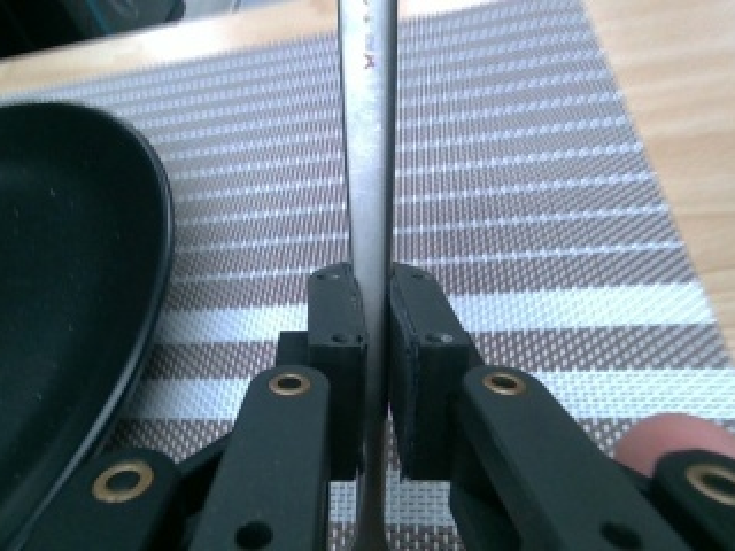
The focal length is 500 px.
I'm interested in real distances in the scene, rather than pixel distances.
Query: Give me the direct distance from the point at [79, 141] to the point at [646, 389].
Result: Roughly 0.191 m.
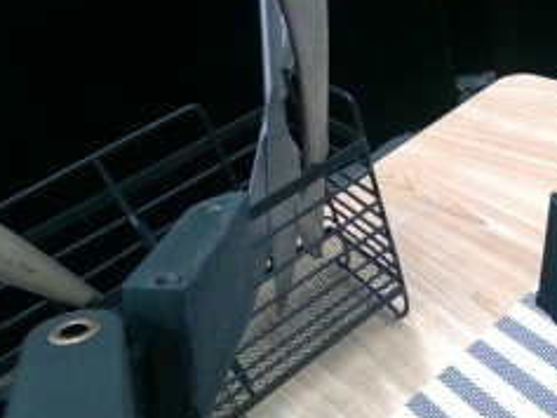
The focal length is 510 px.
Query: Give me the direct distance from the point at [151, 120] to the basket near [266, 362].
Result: Roughly 0.835 m.
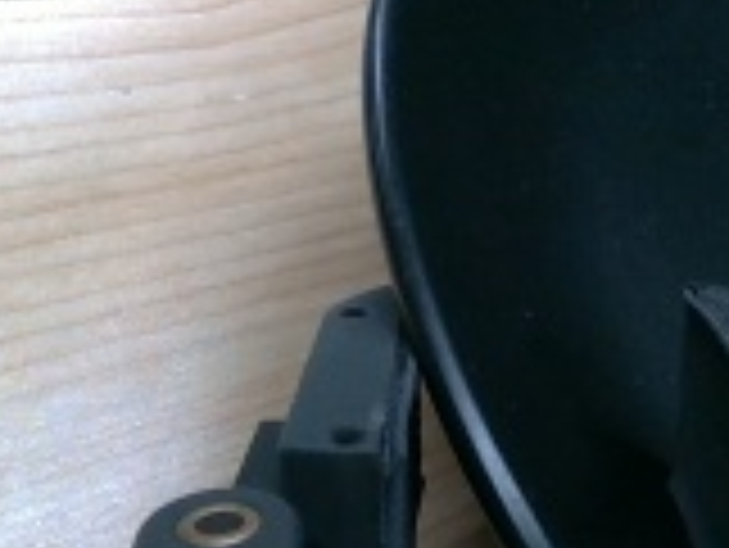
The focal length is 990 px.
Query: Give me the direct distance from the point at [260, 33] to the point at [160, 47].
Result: Roughly 0.020 m.
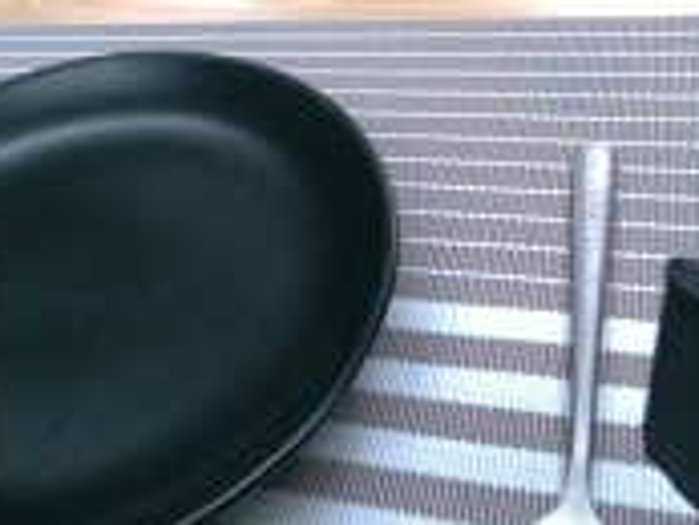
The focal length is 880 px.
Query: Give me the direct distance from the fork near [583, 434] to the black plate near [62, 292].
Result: Roughly 0.160 m.
